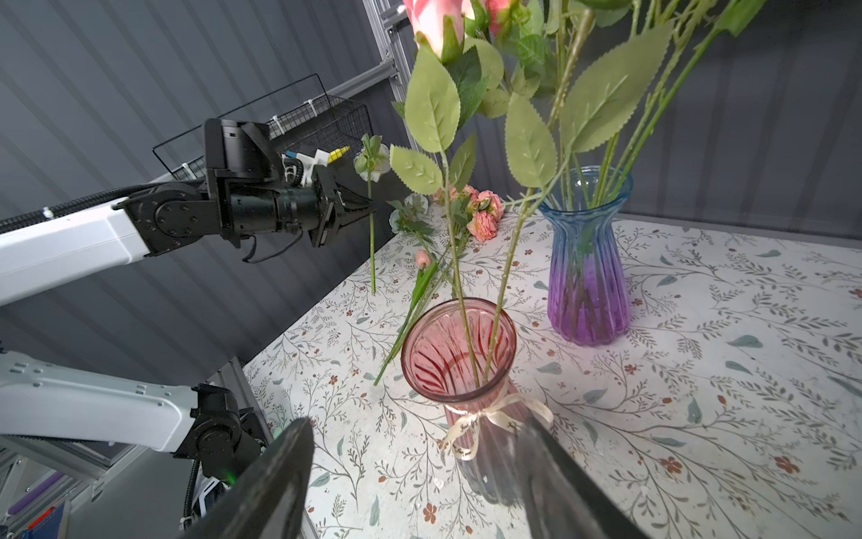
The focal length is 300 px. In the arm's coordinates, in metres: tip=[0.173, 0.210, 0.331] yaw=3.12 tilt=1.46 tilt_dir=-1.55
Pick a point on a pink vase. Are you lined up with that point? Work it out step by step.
Pink vase: at (435, 356)
Spot straight below the gripper: below the image
Offset right in the image ~ -0.024 m
Offset up in the image ~ 0.144 m
Image right, in the arm's axes = (cos(yaw), sin(yaw)) = (cos(3.12), sin(3.12)) = (-1.000, 0.022)
Image up, in the arm's axes = (-sin(yaw), cos(yaw)) = (-0.022, -1.000)
Move = offset right * image right + offset up * image up = -0.024 * (-1.000, 0.022) + 0.144 * (-0.022, -1.000) = (0.021, -0.145) m
Goal = tip + move = (0.173, 0.210) + (0.021, -0.145) = (0.194, 0.065) m
Distance to move = sqrt(0.021**2 + (-0.145)**2) = 0.147 m
Lined up (within 0.02 m)? 0.147 >= 0.02, so no
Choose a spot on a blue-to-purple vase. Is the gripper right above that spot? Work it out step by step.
Blue-to-purple vase: at (588, 298)
Spot straight below the gripper: below the image
Offset right in the image ~ 0.161 m
Offset up in the image ~ 0.243 m
Image right, in the arm's axes = (cos(yaw), sin(yaw)) = (cos(3.12), sin(3.12)) = (-1.000, 0.022)
Image up, in the arm's axes = (-sin(yaw), cos(yaw)) = (-0.022, -1.000)
Move = offset right * image right + offset up * image up = 0.161 * (-1.000, 0.022) + 0.243 * (-0.022, -1.000) = (-0.166, -0.239) m
Goal = tip + move = (0.173, 0.210) + (-0.166, -0.239) = (0.007, -0.029) m
Distance to move = sqrt((-0.166)**2 + (-0.239)**2) = 0.291 m
Lined up (within 0.02 m)? 0.291 >= 0.02, so no
